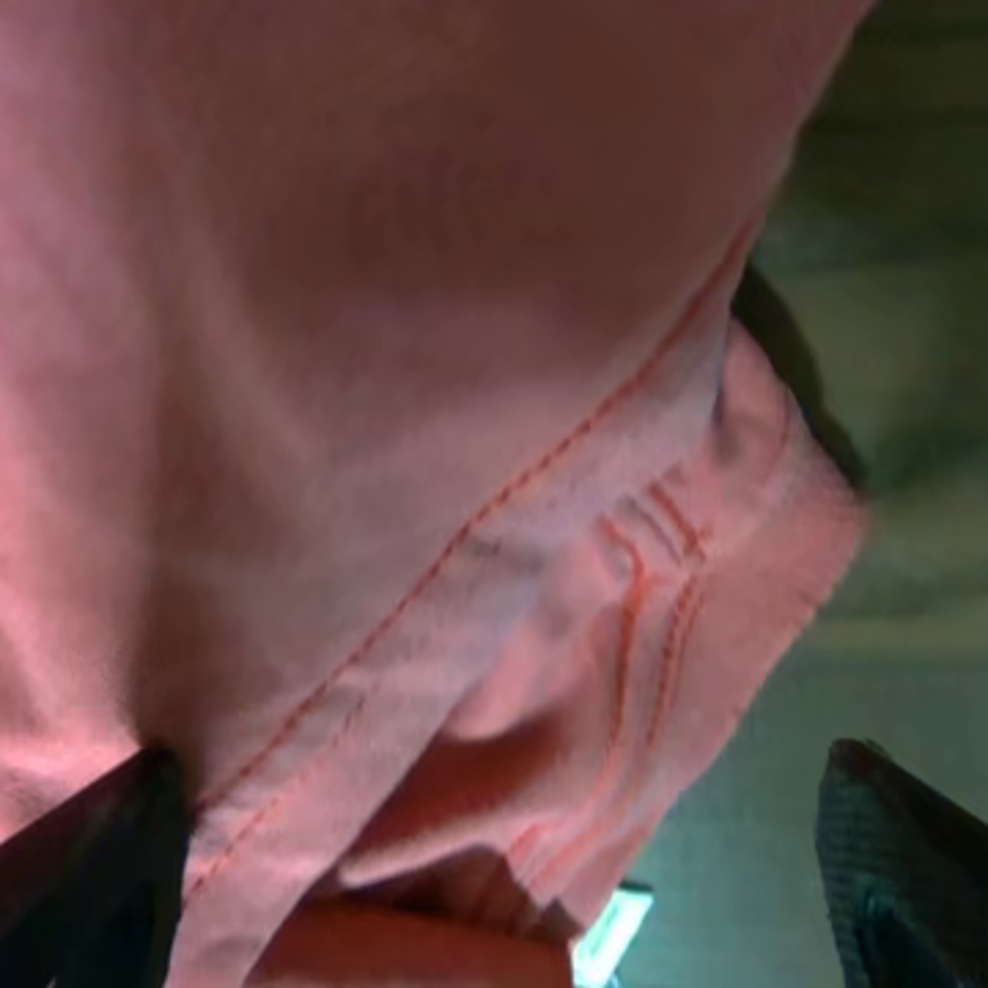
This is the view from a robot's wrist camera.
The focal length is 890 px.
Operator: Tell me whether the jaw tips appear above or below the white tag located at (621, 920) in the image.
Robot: Above
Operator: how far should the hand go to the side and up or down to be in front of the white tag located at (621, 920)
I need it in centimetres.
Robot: 2.3 to the right and 6.9 down
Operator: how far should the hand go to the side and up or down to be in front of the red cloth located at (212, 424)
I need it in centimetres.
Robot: 3.2 to the left and 3.6 up
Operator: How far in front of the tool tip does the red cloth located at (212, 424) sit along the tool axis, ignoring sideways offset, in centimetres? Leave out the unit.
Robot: 2.4
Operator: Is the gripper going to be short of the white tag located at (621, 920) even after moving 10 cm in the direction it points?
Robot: No
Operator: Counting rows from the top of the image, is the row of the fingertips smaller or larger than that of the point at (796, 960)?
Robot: Smaller
